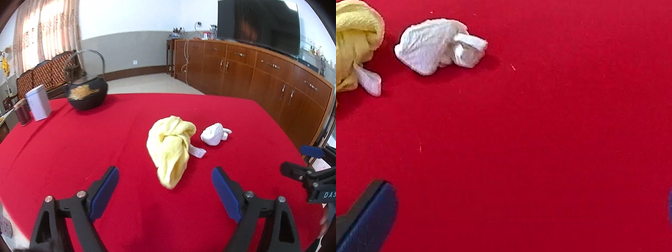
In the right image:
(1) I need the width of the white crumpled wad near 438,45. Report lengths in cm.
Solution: I'd put it at 3.6 cm.
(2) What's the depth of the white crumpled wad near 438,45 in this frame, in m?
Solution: 0.227 m or so.
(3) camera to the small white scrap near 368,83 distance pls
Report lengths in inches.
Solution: About 8.9 in.
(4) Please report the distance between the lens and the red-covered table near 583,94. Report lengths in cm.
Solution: 22.2 cm, roughly.
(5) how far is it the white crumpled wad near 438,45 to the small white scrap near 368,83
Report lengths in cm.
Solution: Roughly 6.2 cm.
